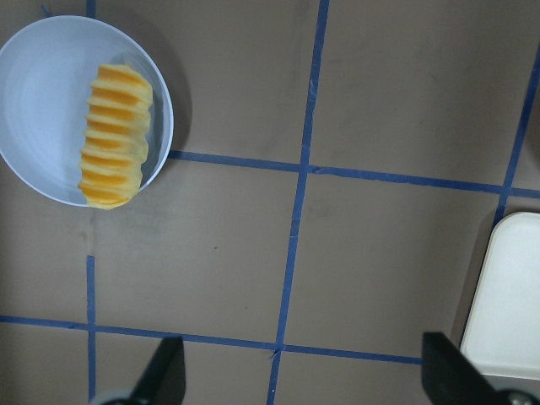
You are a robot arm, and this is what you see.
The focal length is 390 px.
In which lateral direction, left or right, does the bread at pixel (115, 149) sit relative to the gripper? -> Left.
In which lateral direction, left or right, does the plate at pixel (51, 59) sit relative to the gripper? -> Left.
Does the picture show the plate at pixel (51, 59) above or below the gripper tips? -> Above.
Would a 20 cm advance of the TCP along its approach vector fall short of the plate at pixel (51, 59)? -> Yes.
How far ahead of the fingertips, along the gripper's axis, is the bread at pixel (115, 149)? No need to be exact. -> 25 cm.
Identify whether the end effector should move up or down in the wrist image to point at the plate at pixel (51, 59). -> Up.
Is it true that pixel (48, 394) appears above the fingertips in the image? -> No.
